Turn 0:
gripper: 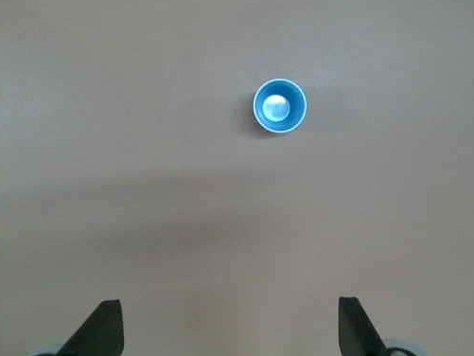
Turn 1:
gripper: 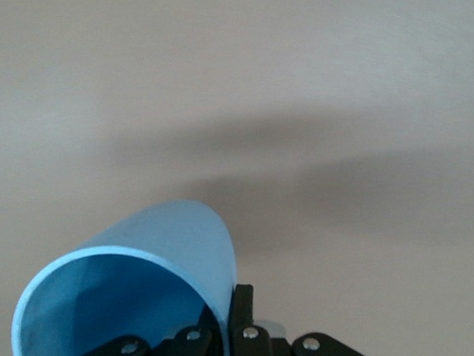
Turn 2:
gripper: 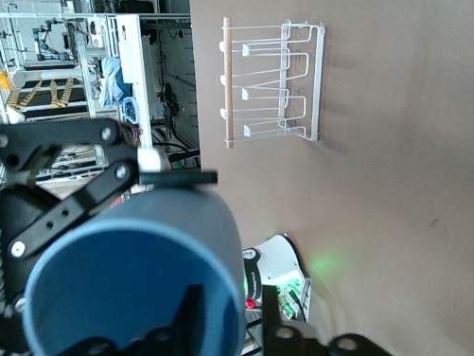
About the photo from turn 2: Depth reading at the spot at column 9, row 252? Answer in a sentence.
Seen from the camera, the spot at column 9, row 252 lies at a depth of 18.2 cm.
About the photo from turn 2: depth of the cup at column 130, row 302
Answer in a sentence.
The distance between the lens and the cup at column 130, row 302 is 17.7 cm.
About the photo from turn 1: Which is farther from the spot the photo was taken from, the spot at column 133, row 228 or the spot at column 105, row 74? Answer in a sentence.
In terms of distance to the camera, between the spot at column 133, row 228 and the spot at column 105, row 74 the larger belongs to the spot at column 105, row 74.
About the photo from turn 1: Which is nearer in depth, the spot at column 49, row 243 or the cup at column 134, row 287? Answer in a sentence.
Of the spot at column 49, row 243 and the cup at column 134, row 287, the camera is closer to the cup at column 134, row 287.
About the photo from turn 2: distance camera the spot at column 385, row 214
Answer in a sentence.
From where the picture was taken, the spot at column 385, row 214 is about 63.2 cm away.
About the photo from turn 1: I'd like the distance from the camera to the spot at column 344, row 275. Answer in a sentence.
Measured from the camera, the spot at column 344, row 275 is 31.0 cm away.
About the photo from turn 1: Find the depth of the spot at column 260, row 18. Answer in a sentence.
From where the picture was taken, the spot at column 260, row 18 is about 27.9 cm away.
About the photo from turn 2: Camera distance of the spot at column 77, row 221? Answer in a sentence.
Along the camera's viewing axis, the spot at column 77, row 221 is 18.2 cm out.
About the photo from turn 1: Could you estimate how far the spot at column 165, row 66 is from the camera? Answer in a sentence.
Measured from the camera, the spot at column 165, row 66 is 30.5 cm away.
